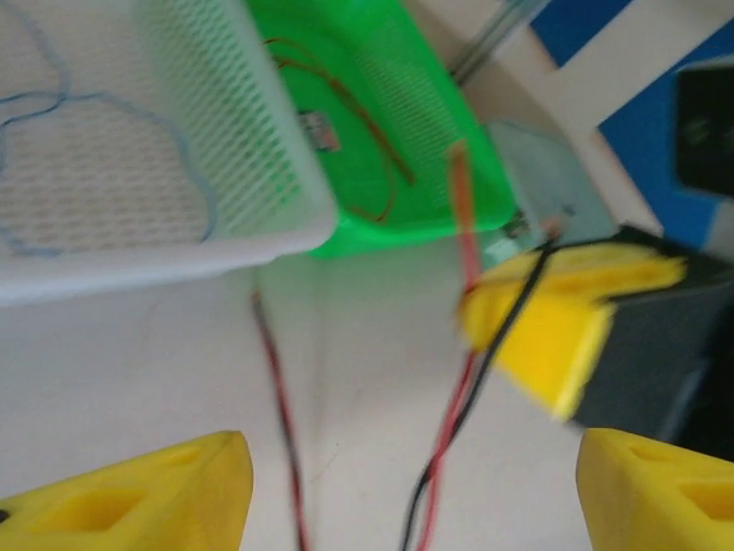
Question: How much further along its pointing direction must the tool tip go to reach the level of the white basket at x=96, y=185?
Answer: 274 millimeters

Question: Give me the side offset to the white basket at x=96, y=185, measured from the fingertips.
Answer: left 225 millimeters

